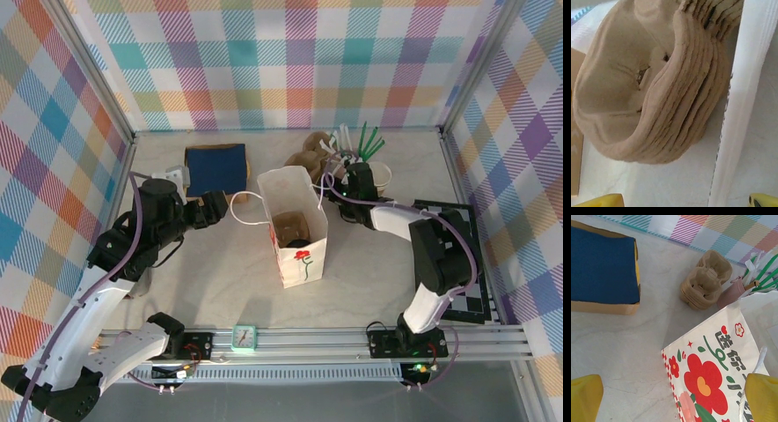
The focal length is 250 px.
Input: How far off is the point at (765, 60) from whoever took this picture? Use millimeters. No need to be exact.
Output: 188 millimeters
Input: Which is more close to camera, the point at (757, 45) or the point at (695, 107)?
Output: the point at (757, 45)
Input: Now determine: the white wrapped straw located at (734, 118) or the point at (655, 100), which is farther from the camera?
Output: the point at (655, 100)
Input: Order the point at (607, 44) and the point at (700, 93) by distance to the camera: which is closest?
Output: the point at (700, 93)
